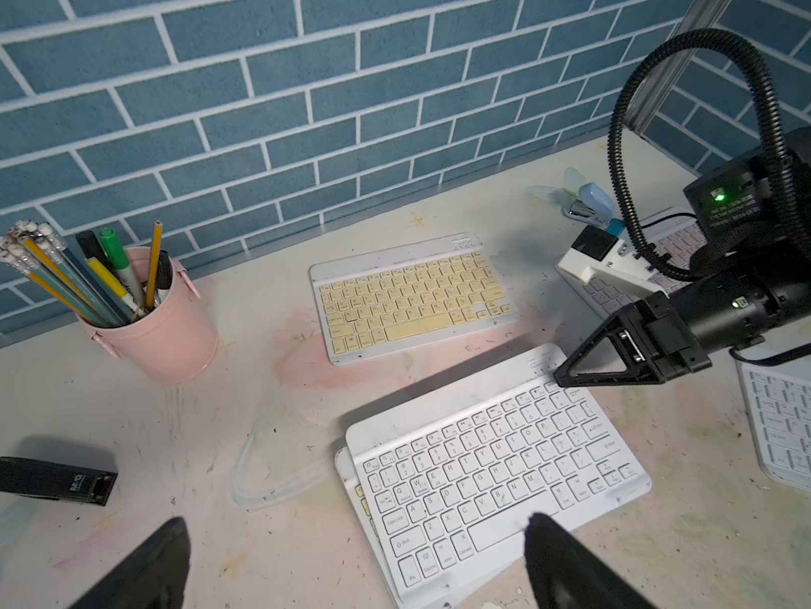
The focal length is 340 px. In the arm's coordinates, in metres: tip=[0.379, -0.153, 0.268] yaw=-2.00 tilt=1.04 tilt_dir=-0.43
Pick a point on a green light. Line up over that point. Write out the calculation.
Green light: at (716, 198)
Going straight down, the gripper lands at: (358, 547)
Offset right in the image ≈ 0.258 m
Offset up in the image ≈ 0.194 m
Image right, in the arm's axes = (cos(yaw), sin(yaw)) = (cos(-2.00), sin(-2.00)) = (-0.416, -0.909)
Image up, in the arm's axes = (-sin(yaw), cos(yaw)) = (0.909, -0.416)
Move = offset right * image right + offset up * image up = 0.258 * (-0.416, -0.909) + 0.194 * (0.909, -0.416) = (0.069, -0.315) m
Target = tip + move = (0.379, -0.153) + (0.069, -0.315) = (0.448, -0.468) m
Length of the move = sqrt(0.069^2 + (-0.315)^2) = 0.322 m
Lined up before the move (within 0.02 m)? 0.322 >= 0.02, so no
